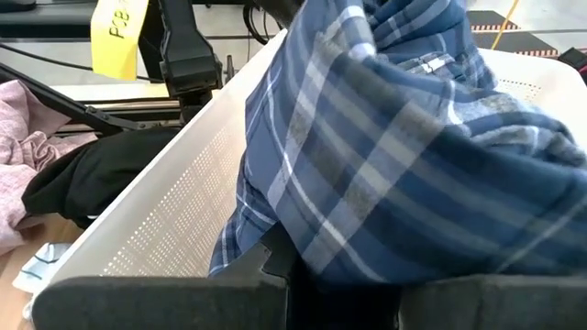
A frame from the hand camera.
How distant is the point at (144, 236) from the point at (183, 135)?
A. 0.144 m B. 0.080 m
B
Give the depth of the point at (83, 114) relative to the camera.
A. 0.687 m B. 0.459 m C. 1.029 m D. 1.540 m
B
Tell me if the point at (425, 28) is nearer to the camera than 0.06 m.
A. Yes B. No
B
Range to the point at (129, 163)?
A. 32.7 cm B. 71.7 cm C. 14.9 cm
A
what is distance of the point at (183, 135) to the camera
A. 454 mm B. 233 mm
B
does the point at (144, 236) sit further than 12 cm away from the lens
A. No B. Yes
B
